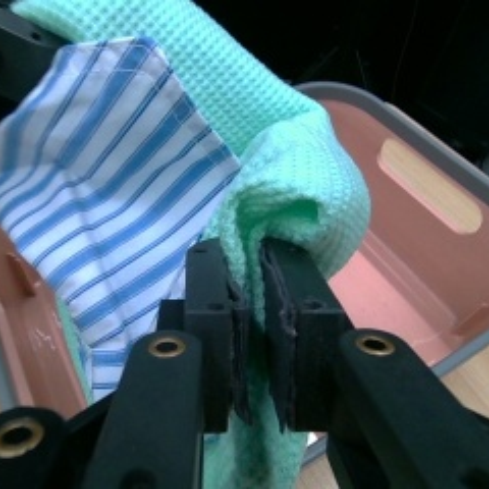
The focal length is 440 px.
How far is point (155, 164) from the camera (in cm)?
13.9
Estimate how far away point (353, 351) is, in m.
0.064
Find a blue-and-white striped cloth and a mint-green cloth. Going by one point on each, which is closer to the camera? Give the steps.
Blue-and-white striped cloth: pixel (102, 170), depth ≈ 14.1 cm
Mint-green cloth: pixel (296, 200), depth ≈ 9.0 cm
Compare the depths: 9.0 < 14.1
Answer: mint-green cloth
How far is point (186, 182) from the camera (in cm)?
13.3
